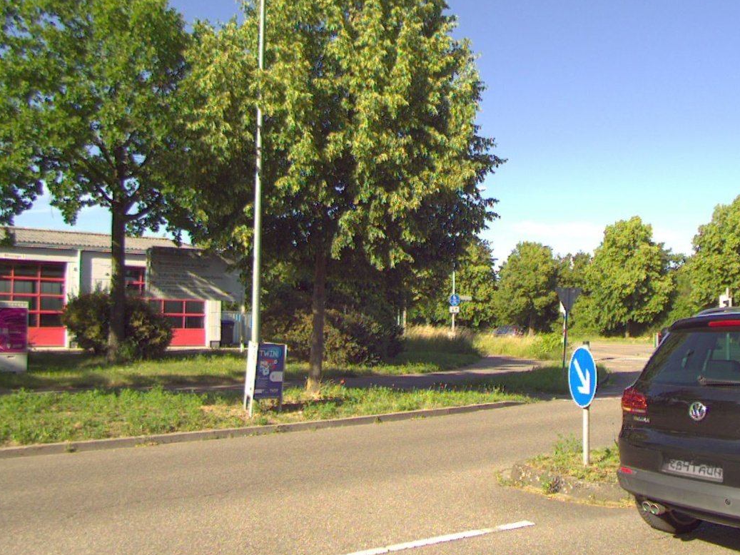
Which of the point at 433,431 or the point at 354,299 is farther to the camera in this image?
the point at 354,299

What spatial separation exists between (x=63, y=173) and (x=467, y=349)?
1824 centimetres

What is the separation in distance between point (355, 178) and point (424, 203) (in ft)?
8.48

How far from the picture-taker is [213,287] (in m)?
23.2

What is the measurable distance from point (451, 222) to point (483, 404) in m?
3.71

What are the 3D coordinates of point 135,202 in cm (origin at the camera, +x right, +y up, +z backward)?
(-702, 215, -2133)

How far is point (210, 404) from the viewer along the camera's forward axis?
38.8 feet

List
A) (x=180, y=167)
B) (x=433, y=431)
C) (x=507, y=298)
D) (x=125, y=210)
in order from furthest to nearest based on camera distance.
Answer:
(x=507, y=298)
(x=125, y=210)
(x=180, y=167)
(x=433, y=431)

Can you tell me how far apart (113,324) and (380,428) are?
11.5 metres

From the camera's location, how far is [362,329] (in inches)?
869

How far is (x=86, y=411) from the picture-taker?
33.8ft

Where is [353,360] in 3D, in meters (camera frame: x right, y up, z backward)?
(-0.50, -2.47, -21.50)

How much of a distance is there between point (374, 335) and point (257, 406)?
1143 centimetres

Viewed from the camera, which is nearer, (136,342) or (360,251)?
(360,251)

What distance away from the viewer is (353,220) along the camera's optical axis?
12545 mm

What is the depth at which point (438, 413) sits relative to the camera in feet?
41.3

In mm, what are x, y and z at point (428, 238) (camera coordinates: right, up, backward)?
(1146, 727, -13739)

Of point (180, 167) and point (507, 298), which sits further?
point (507, 298)

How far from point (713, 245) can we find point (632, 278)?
7.79 m

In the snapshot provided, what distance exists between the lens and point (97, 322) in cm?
1971

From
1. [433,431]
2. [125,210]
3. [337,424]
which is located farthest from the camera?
[125,210]

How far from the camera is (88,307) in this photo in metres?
19.5

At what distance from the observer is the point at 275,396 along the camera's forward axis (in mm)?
11897
